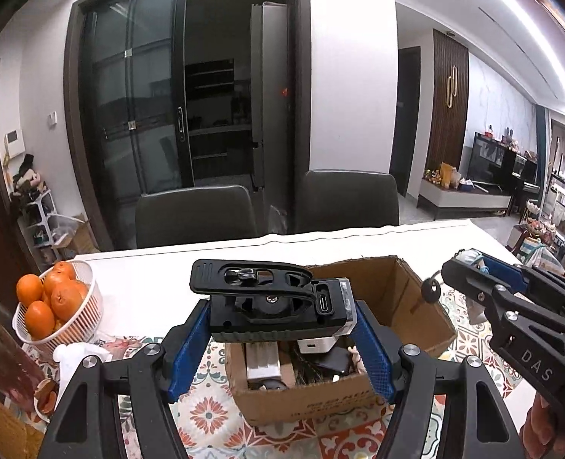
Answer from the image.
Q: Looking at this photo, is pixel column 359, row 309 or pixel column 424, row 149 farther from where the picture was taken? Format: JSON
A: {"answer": "pixel column 424, row 149"}
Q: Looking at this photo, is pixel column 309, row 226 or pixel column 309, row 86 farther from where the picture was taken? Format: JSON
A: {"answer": "pixel column 309, row 86"}
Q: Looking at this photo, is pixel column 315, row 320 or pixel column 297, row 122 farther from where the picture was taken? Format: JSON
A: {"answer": "pixel column 297, row 122"}
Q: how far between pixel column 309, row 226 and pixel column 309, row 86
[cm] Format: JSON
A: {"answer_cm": 86.2}
